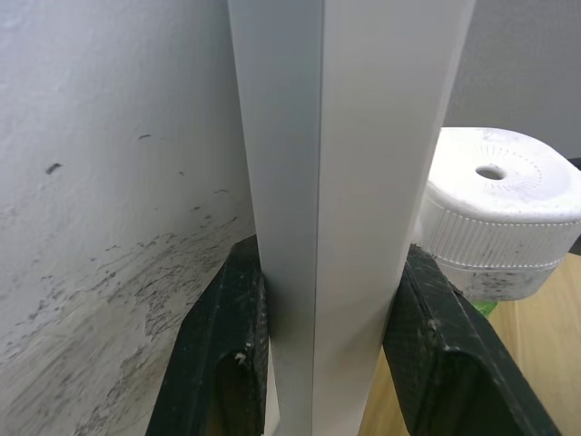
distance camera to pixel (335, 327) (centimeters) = 7.3
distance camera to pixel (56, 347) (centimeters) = 8.2
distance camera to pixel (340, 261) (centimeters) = 6.3
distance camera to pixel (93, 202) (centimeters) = 7.5
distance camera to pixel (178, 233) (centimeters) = 9.6
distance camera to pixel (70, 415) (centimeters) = 9.1
